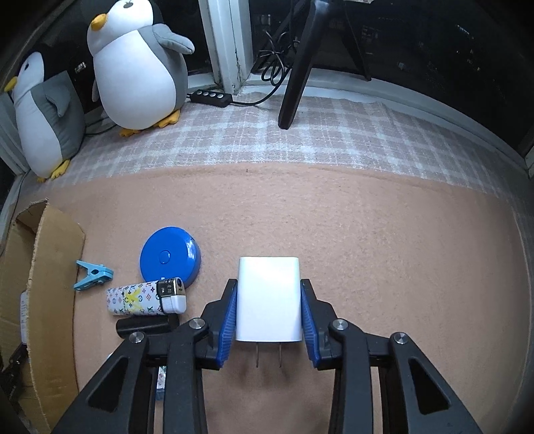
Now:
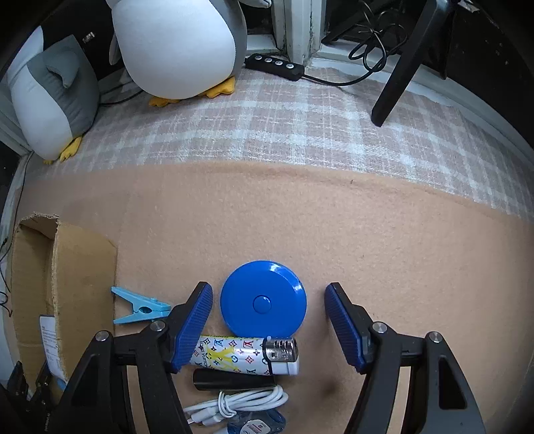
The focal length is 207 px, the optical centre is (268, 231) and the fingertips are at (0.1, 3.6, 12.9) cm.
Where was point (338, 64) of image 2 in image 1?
[263, 87]
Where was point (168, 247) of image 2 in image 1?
[117, 229]
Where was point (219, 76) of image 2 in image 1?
[165, 110]
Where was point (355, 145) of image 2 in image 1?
[259, 145]
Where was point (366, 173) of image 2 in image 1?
[262, 163]
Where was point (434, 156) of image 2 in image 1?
[341, 143]
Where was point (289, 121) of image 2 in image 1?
[211, 137]
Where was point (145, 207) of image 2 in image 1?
[107, 205]
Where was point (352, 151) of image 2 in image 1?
[255, 150]
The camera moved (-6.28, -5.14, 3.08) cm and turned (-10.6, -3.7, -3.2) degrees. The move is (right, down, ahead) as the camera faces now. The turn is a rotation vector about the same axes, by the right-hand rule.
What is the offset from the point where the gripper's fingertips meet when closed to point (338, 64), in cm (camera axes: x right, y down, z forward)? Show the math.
In image 1: (263, 87)
Lens distortion: too large to triangulate
Estimated depth: about 17.0 cm
Right of the camera: about 8.2 cm
Down from the camera: about -19.5 cm
From the fingertips = (right, down, depth) - fingertips = (8.2, -19.5, 17.0) - (0.1, 3.6, 12.9) = (8.1, -23.1, 4.1) cm
If I closed now, would that point be between the fingertips? no
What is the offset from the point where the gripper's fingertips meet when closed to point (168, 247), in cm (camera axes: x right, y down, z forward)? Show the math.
In image 1: (117, 229)
Lens distortion: noticeable, but triangulation still works here
With the camera's turn undone = (117, 229) rotated by (10.6, 3.7, 3.2) degrees = (135, 183)
Parallax in y = 183 - 247 = -64 px
Pixels from centre = 183 - 231 = -48 px
Depth = (focal length * move down - pixels from centre * move ahead) / parallax = (207 * (-5.14) - (-48) * 3.08) / (-64) = (-1063.98 - (-147.84)) / (-64) = -916.14 / (-64) = 14.3 cm
Right of the camera: about -7.6 cm
Down from the camera: about 1.2 cm
From the fingertips = (right, down, depth) - fingertips = (-7.6, 1.2, 14.3) - (0.1, 3.6, 12.9) = (-7.7, -2.4, 1.4) cm
If I closed now, would that point be between the fingertips? no
